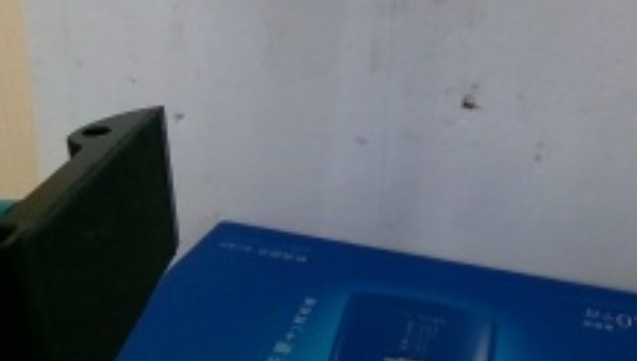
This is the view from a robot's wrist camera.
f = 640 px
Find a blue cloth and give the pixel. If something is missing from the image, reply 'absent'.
absent

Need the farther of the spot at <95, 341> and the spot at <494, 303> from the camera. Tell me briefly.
The spot at <494, 303>, it's more distant.

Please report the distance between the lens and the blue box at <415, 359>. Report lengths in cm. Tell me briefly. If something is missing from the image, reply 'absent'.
Roughly 26.0 cm.

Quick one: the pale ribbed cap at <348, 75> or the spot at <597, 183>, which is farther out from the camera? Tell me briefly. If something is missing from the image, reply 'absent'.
absent

